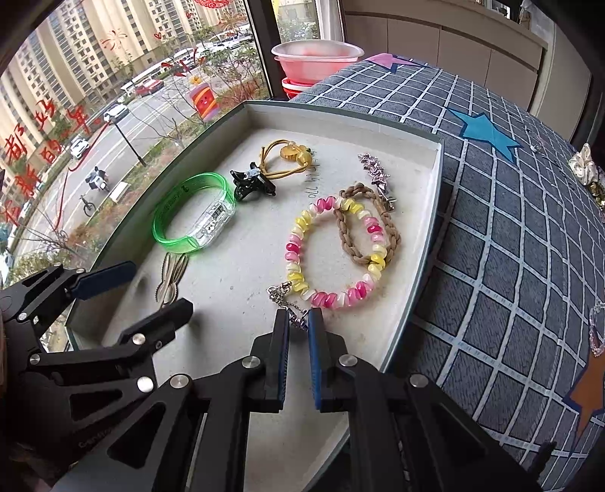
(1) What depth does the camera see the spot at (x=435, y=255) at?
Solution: 0.141m.
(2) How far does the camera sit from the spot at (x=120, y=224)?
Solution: 0.149m.
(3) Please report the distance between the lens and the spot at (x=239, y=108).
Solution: 0.215m.
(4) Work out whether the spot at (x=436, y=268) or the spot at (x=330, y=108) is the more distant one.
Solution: The spot at (x=330, y=108).
